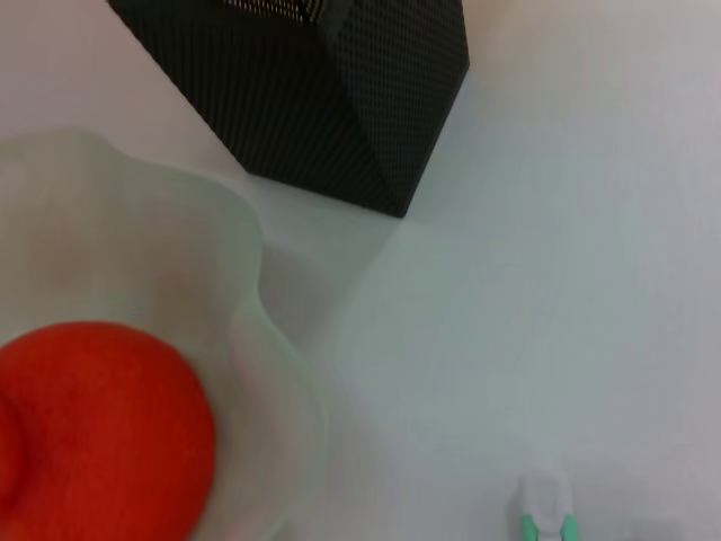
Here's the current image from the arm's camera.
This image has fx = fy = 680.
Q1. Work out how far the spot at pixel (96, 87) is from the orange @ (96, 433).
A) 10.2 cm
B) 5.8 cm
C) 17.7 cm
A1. C)

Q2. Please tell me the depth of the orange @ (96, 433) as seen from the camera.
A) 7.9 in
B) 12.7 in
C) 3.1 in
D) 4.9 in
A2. A)

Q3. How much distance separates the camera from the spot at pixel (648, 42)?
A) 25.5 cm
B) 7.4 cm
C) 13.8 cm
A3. A)

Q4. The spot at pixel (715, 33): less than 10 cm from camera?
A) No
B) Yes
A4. A)

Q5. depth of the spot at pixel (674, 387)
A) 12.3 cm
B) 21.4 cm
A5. B)

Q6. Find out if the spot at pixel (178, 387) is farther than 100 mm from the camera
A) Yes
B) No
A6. A)

